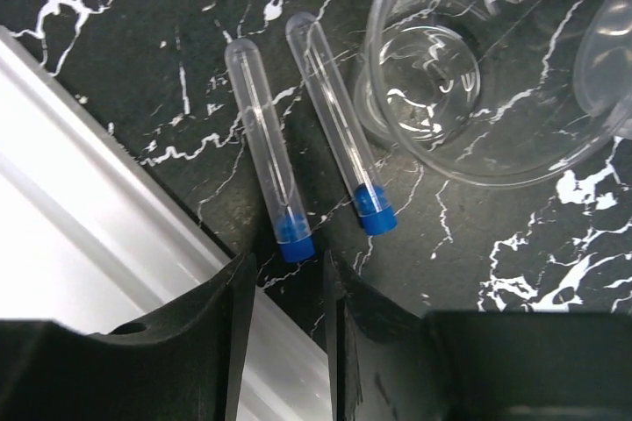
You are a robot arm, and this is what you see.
Q1. How long is the blue-capped vial at x=245, y=67, as best you can tell?
1: 84 millimeters
2: 21 millimeters
3: 53 millimeters
4: 33 millimeters
A1. 1

Q2. Let me know the depth of the blue-capped vial at x=245, y=67.
1: 258 millimeters
2: 136 millimeters
A2. 2

Q3. Judging by the image, how wide do you think the blue-capped vial at x=245, y=67 is?
1: 29 millimeters
2: 13 millimeters
A3. 2

